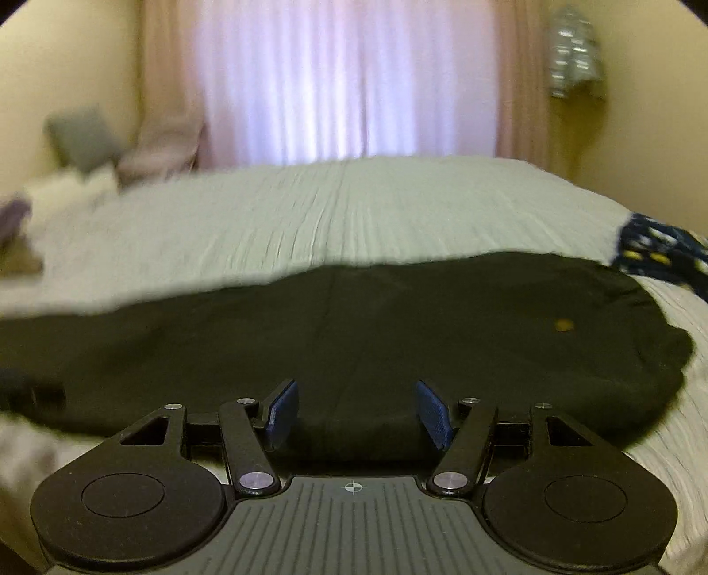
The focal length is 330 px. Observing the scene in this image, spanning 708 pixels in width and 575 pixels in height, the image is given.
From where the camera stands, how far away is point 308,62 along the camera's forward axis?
4.117 feet

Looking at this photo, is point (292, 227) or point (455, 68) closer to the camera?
point (292, 227)

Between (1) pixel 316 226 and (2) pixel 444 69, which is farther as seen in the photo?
(2) pixel 444 69

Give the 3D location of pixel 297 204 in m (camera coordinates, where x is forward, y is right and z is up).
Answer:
(0.654, -0.119, 0.210)

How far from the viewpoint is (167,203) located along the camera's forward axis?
0.794 metres

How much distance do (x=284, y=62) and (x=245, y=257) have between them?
1.394m

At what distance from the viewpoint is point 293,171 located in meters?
0.993

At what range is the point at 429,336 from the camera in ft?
0.715

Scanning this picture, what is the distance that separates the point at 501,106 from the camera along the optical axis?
1.273 meters

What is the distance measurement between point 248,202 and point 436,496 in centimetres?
74.4

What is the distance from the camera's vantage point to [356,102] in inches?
53.24

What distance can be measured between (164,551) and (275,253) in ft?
1.413

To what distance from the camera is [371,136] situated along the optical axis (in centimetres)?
142.7

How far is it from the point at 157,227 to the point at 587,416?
0.765 m

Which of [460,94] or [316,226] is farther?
[460,94]

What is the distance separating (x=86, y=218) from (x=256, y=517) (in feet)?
3.842

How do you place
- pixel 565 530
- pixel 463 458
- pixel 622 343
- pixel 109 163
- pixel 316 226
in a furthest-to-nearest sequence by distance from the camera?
pixel 109 163
pixel 316 226
pixel 622 343
pixel 463 458
pixel 565 530

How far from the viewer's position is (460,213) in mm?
563

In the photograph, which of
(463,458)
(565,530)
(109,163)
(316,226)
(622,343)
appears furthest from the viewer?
(109,163)

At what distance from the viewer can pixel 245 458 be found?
0.063m

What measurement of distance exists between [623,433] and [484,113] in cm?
162.8

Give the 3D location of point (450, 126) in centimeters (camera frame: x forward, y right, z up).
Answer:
(137.1, 46.5, 86.2)

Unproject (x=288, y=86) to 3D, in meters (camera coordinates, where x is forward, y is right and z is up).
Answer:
(1.309, -0.318, 1.054)
